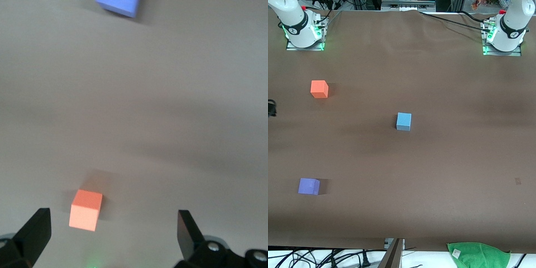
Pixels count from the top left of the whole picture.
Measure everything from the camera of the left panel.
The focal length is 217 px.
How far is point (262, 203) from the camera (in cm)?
51.9
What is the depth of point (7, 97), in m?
0.45
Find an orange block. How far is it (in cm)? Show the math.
Pixel: (86, 209)
Edge pixels: (81, 228), (89, 191)
Size in the image = √((89 - 81)² + (228 - 191)²) = 38 px
Physical size ≈ 8.4 cm
Distance from the camera = focal length · physical size / size in the image = 217 · 8.4 / 38 = 48.0 cm
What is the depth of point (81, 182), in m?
0.52
